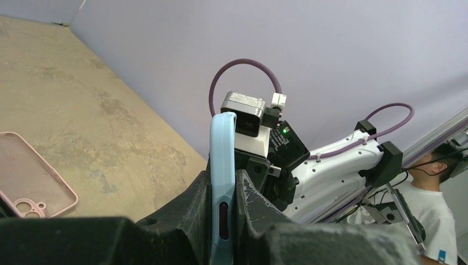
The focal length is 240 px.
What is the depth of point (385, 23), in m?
0.632
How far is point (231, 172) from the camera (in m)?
0.110
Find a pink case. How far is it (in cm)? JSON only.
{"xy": [33, 185], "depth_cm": 33.3}
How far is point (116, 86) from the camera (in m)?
0.680
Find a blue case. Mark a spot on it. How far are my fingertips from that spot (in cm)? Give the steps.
Where the fingertips would meet: at (225, 175), depth ≈ 14.8 cm
Blue case: at (223, 121), depth ≈ 11.4 cm
Ahead = object depth - fingertip depth = 11.4 - 14.8 = -3.4 cm
Right of the fingertips ≈ 0.1 cm
Down from the fingertips ≈ -3.1 cm
Distance = sqrt(ahead^2 + right^2 + down^2) = sqrt((-3.4)^2 + 0.1^2 + (-3.1)^2) = 4.6 cm
